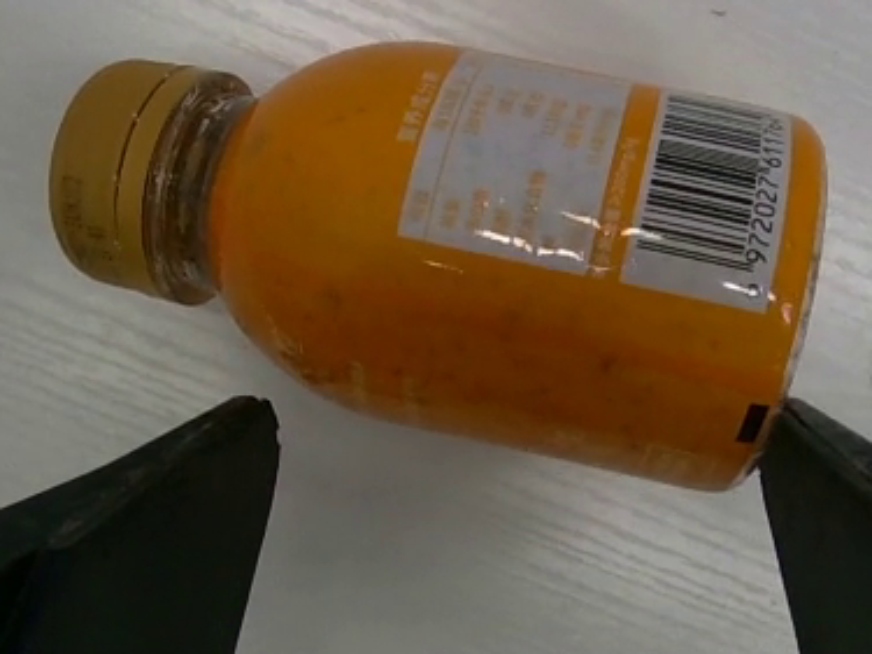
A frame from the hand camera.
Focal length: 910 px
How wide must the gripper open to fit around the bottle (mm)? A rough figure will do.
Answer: 54 mm
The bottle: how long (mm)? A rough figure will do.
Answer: 111 mm
